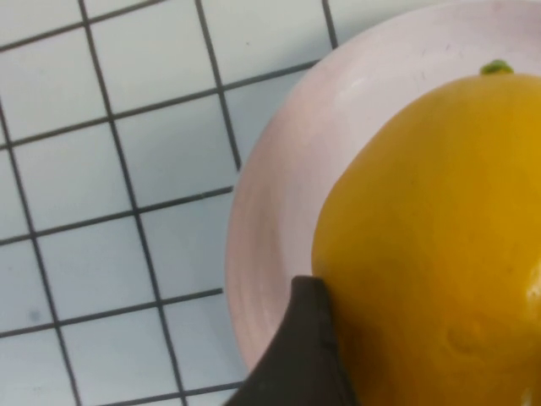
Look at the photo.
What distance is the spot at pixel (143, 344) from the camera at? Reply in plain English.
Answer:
In camera coordinates, the spot at pixel (143, 344) has a depth of 22.6 cm.
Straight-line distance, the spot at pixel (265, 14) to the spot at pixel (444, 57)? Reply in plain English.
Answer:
The real-world distance between the spot at pixel (265, 14) and the spot at pixel (444, 57) is approximately 7.2 cm.
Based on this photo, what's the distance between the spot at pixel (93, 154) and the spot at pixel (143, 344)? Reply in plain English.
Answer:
The real-world distance between the spot at pixel (93, 154) and the spot at pixel (143, 344) is approximately 8.7 cm.
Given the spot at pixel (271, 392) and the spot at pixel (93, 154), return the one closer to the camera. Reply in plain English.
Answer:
In the depth comparison of the spot at pixel (271, 392) and the spot at pixel (93, 154), the closer one is the spot at pixel (271, 392).
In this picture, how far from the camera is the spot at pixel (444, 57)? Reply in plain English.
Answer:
The camera sees the spot at pixel (444, 57) at a depth of 19.2 cm.
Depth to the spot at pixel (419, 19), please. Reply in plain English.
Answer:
Relative to the camera, the spot at pixel (419, 19) sits at a depth of 18.5 cm.
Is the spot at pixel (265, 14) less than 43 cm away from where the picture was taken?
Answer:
Yes.
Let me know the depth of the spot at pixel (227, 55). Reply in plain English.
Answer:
Measured from the camera, the spot at pixel (227, 55) is 21.2 cm away.
